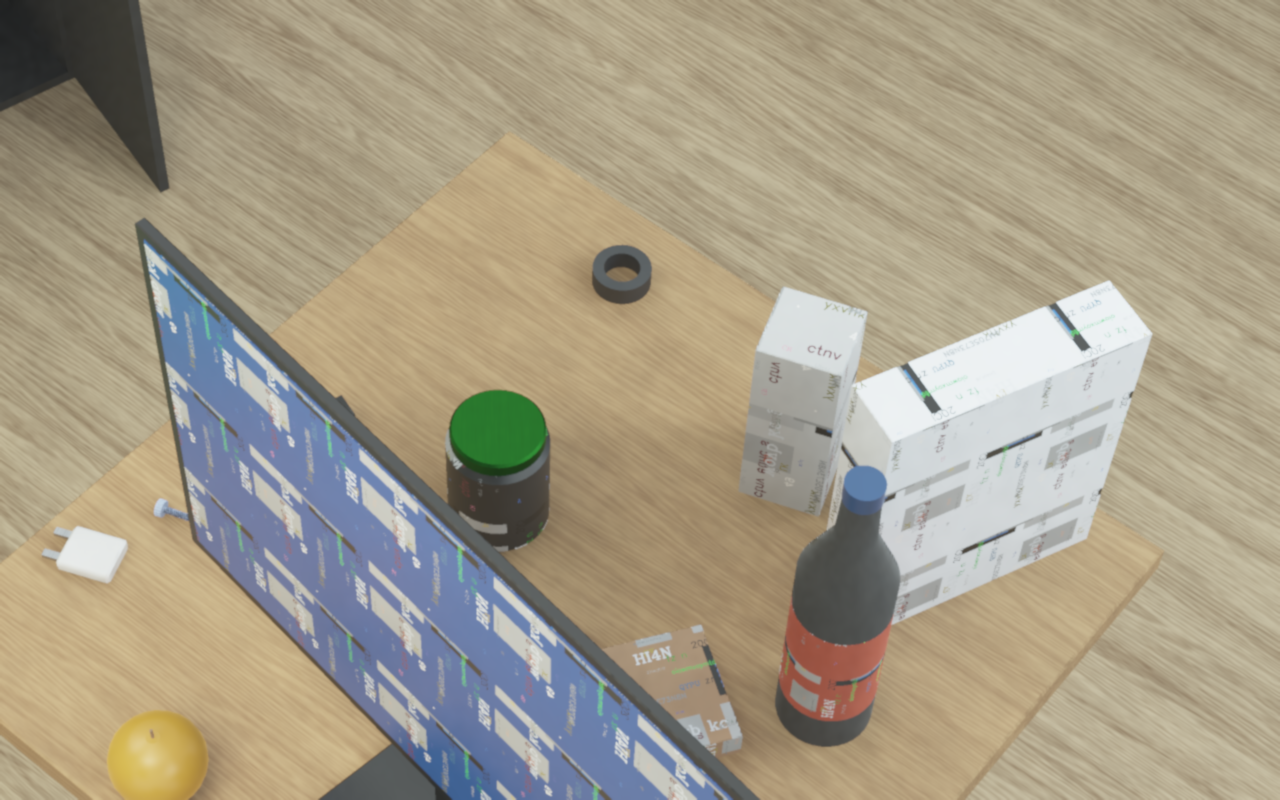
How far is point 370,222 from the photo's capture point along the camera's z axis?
11.314 feet

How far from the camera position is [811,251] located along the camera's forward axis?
344.8cm

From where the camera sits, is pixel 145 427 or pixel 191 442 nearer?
pixel 191 442

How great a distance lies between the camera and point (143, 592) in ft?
6.667

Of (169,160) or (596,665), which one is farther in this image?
(169,160)

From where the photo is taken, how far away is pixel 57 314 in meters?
3.334

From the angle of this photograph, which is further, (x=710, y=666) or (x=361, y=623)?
(x=710, y=666)

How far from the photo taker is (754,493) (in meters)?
2.106

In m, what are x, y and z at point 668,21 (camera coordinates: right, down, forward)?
(0.041, -0.547, 3.699)

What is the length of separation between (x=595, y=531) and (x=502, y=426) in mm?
143

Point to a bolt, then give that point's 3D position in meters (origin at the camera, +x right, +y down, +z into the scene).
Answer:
(164, 509), at (-0.385, 0.089, 2.069)

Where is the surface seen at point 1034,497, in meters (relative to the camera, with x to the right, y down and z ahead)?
(0.307, 0.076, 1.992)

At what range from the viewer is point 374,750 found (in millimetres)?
1955

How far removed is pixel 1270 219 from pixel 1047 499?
163.7 cm

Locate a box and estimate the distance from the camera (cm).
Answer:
(995, 443), 189.1 cm

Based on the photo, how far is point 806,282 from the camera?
3415 millimetres

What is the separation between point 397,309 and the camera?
7.265 feet

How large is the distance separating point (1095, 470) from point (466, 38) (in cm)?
185.2

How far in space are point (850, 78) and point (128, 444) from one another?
115.7 cm
